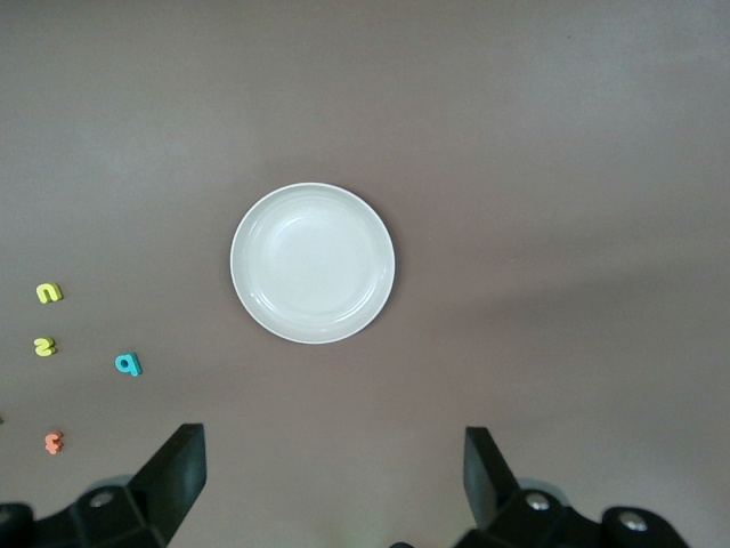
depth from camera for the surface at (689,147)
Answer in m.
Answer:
I'd say 0.527 meters.
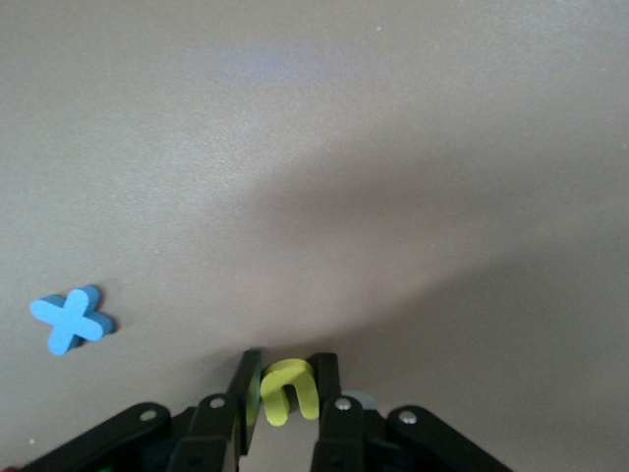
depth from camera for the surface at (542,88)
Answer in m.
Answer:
I'd say 0.139 meters.
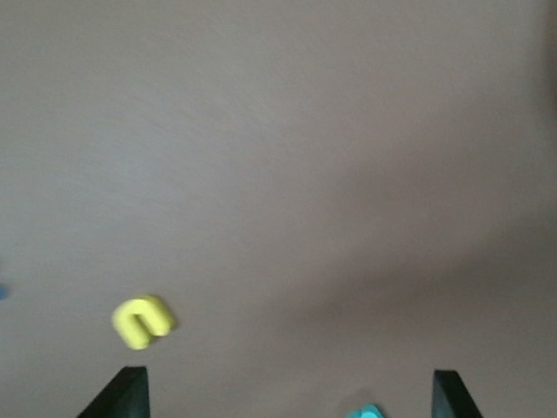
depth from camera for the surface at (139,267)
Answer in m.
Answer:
I'd say 0.261 meters.
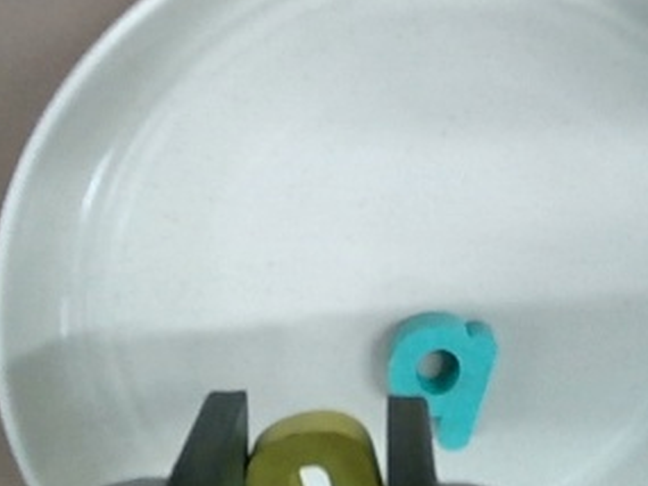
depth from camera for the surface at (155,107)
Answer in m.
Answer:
I'd say 0.191 meters.
